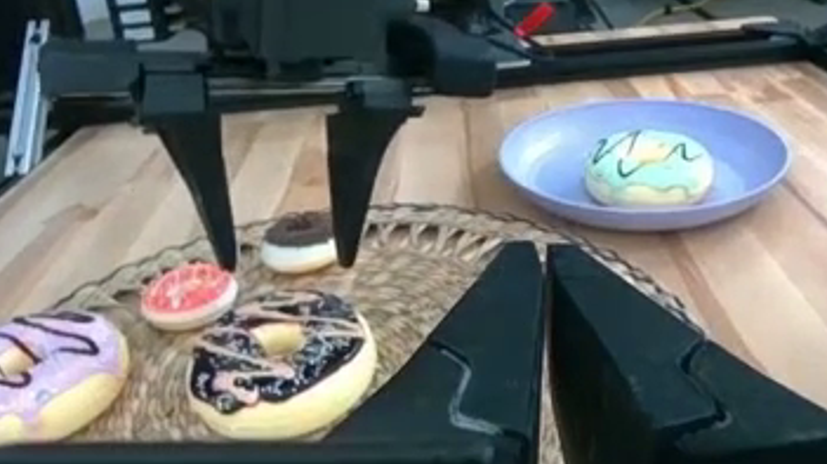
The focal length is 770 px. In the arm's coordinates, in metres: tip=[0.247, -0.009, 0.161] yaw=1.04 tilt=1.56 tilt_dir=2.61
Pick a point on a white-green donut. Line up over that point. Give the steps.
White-green donut: at (646, 168)
Where the gripper would land: below the image
Offset right in the image ≈ 0.079 m
Offset up in the image ≈ 0.354 m
Image right, in the arm's axes = (cos(yaw), sin(yaw)) = (cos(1.04), sin(1.04)) = (0.506, 0.862)
Image up, in the arm's axes = (-sin(yaw), cos(yaw)) = (-0.862, 0.506)
Move = offset right × image right + offset up × image up = 0.079 × (0.506, 0.862) + 0.354 × (-0.862, 0.506) = (-0.265, 0.247) m
Goal = tip + move = (0.247, -0.009) + (-0.265, 0.247) = (-0.018, 0.238) m
Distance to move = √((-0.265)² + 0.247²) = 0.362 m
Lined up before moving (within 0.02 m)? 0.362 ≥ 0.02, so no
